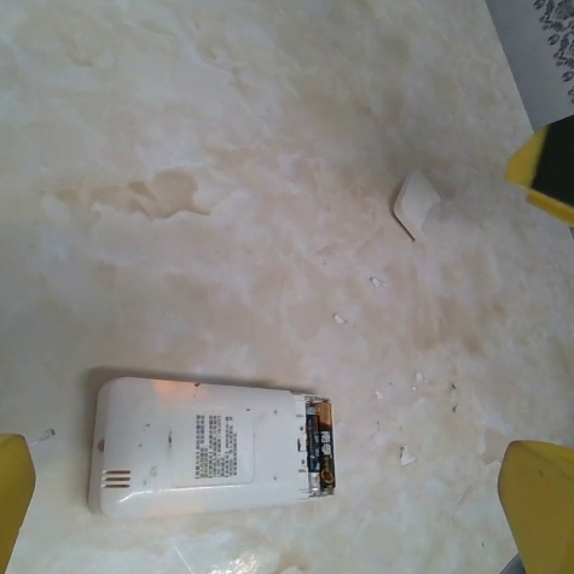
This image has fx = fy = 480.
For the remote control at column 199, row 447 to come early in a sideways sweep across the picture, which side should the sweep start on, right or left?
left
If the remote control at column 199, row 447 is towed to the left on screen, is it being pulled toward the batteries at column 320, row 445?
no
